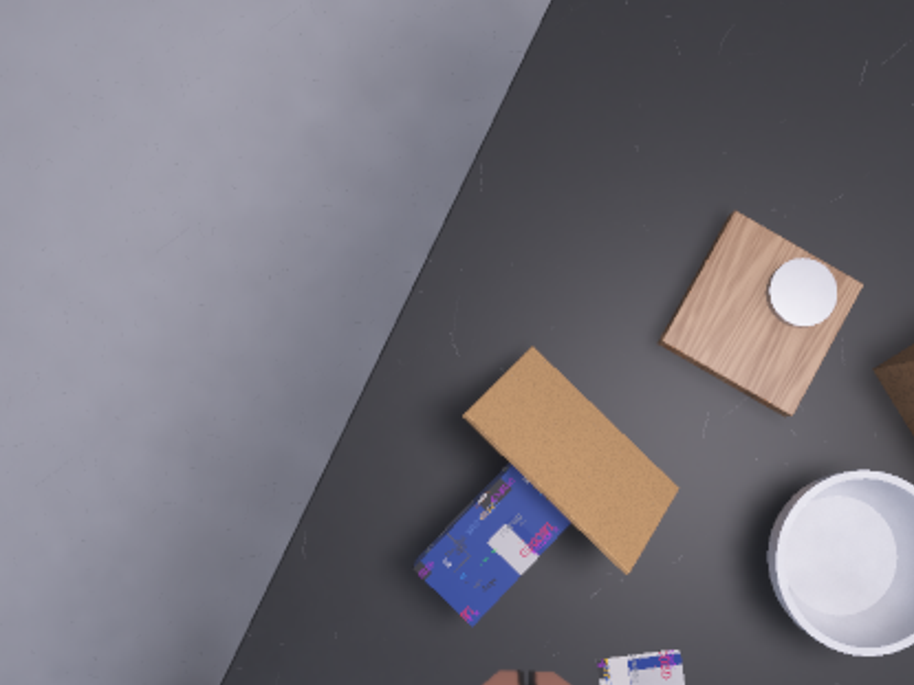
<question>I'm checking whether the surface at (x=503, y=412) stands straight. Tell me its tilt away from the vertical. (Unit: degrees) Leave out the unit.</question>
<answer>50</answer>
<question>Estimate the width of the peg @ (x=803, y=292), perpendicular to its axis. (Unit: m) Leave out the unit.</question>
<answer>0.04</answer>
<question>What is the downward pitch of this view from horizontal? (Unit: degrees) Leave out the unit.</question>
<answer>82</answer>
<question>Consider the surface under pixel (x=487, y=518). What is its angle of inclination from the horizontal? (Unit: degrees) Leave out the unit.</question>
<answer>0</answer>
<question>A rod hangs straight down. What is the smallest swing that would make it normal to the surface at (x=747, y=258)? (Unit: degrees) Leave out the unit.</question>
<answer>0</answer>
